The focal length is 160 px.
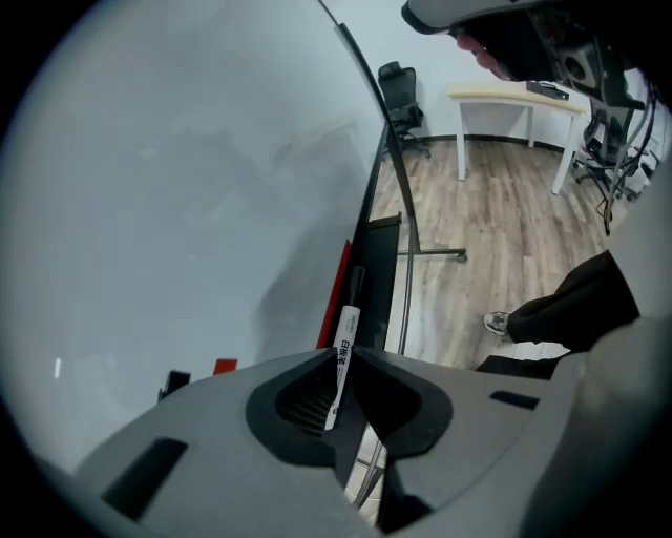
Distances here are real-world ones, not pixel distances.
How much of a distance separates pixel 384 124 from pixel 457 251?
85.4 centimetres

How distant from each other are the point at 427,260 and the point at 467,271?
0.887ft

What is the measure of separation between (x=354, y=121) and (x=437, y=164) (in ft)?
6.488

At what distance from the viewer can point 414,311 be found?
85.7 cm

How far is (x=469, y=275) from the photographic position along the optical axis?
2.706 feet

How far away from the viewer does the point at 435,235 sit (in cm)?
105.6

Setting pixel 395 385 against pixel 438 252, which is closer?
pixel 395 385

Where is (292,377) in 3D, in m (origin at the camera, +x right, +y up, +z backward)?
(-0.021, -0.051, -0.063)

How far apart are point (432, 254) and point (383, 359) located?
43.34 inches

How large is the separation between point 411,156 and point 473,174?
2.800ft

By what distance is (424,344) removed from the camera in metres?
0.749

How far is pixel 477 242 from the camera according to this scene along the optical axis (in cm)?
90.3

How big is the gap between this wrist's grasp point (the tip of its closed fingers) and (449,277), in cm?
102.2

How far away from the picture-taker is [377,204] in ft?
4.744

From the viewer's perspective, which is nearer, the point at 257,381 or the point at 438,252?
the point at 257,381

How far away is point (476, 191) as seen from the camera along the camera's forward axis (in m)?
1.107

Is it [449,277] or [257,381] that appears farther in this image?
[449,277]

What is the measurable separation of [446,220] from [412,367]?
4.495ft

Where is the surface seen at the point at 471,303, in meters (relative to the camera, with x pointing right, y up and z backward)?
(0.769, -0.205, -0.747)

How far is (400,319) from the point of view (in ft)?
2.805

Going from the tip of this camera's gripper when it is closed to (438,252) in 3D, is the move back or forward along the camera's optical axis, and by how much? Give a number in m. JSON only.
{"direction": "forward", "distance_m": 0.794}

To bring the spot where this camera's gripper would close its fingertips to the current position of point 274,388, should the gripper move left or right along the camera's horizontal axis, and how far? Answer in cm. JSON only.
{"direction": "left", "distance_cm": 3.5}

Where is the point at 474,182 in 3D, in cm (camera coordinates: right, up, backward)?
(133.2, 84.3, -116.6)

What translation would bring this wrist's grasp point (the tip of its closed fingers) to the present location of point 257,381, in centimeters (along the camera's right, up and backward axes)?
(-4.3, 0.3, 5.4)

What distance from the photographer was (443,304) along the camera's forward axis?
81.2cm
